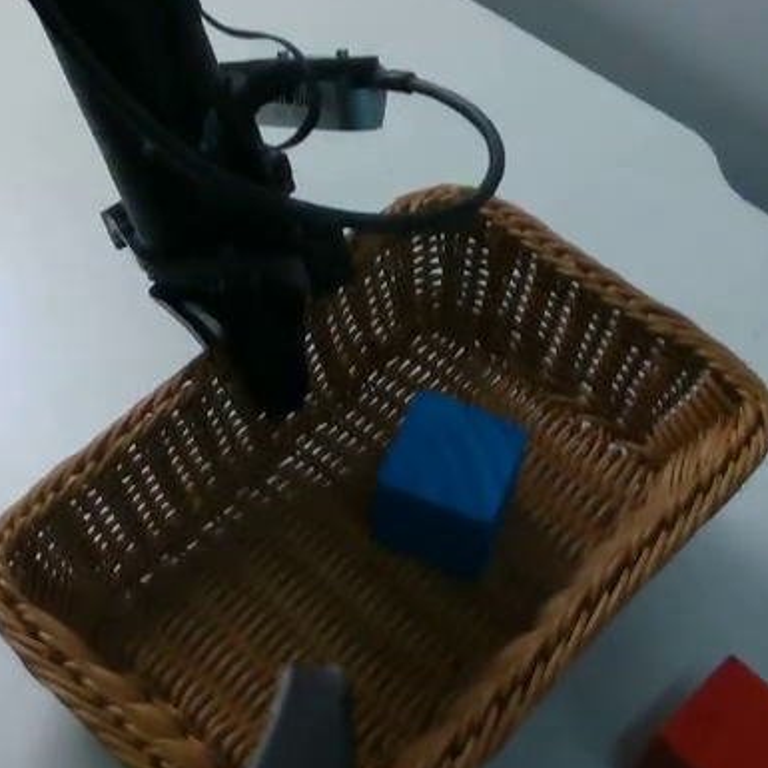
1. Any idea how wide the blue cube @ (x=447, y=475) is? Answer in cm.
5.1 cm
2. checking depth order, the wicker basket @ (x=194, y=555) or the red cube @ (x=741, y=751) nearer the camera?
The red cube
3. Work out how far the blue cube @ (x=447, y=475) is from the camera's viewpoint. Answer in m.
0.497 m
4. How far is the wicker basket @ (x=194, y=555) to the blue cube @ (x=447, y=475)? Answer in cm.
11.8 cm
